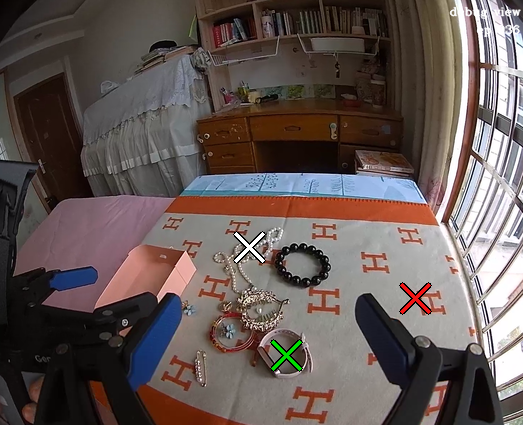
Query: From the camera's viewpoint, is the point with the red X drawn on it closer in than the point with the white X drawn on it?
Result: yes
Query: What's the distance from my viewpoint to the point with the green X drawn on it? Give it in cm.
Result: 23
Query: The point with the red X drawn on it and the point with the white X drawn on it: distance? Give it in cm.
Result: 30
